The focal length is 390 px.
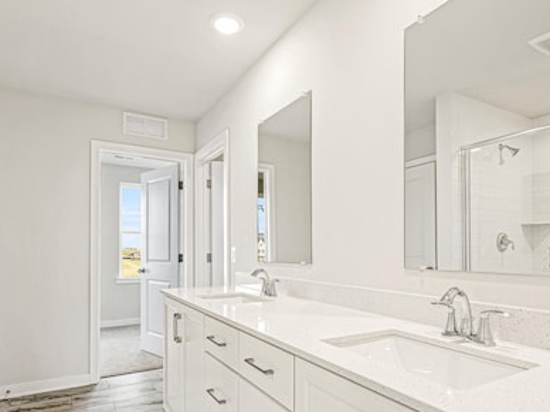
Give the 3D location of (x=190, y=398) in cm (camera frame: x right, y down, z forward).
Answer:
(-44, 102, 199)

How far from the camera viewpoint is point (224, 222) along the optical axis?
11.5ft

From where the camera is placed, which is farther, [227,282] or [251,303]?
[227,282]

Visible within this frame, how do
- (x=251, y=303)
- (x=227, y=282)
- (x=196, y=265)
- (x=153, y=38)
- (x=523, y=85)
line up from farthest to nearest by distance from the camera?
1. (x=196, y=265)
2. (x=227, y=282)
3. (x=153, y=38)
4. (x=251, y=303)
5. (x=523, y=85)

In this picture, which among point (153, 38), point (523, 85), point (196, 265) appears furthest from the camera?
point (196, 265)

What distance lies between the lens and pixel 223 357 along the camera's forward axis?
1.57 meters

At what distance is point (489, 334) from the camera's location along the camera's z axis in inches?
43.5

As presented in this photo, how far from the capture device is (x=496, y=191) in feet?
4.09

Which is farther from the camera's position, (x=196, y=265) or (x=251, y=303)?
(x=196, y=265)

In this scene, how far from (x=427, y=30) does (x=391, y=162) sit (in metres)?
0.49

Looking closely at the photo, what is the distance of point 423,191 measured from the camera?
1.47m

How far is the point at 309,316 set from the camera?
5.25 feet

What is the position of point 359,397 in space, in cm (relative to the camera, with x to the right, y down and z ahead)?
(19, 44, 85)

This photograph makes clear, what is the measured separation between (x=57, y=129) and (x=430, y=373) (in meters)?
3.45

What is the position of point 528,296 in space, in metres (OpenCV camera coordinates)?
(0.75, 0.27, 1.13)

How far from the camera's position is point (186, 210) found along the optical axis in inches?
157

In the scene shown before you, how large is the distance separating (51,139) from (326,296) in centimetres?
278

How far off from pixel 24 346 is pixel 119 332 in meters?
2.48

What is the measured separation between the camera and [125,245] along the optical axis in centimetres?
615

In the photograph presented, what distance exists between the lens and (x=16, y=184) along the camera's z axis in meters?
3.24

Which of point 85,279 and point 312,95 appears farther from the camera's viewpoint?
point 85,279

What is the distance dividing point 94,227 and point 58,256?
1.22 ft

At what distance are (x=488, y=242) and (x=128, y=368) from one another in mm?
3587
